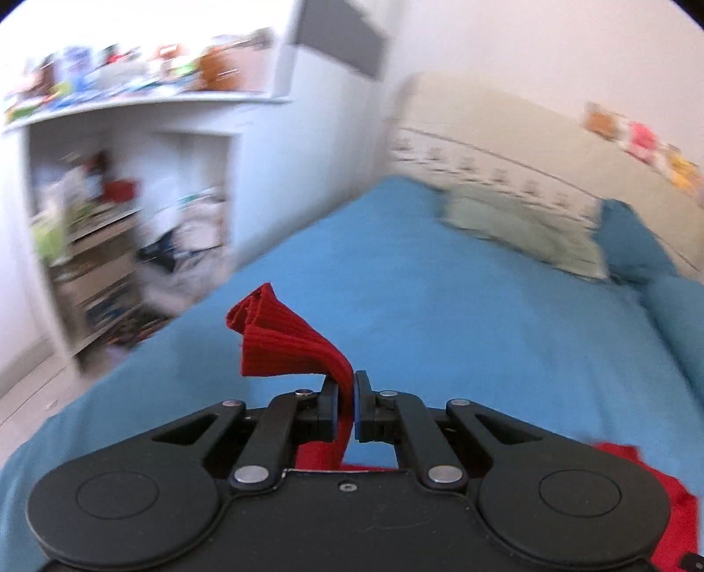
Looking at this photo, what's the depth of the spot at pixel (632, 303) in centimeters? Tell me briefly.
The camera is 91.9cm from the spot at pixel (632, 303).

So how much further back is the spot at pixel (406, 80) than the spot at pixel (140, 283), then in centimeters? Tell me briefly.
57.8cm, approximately.

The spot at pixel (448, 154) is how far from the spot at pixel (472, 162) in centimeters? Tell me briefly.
approx 12.5cm

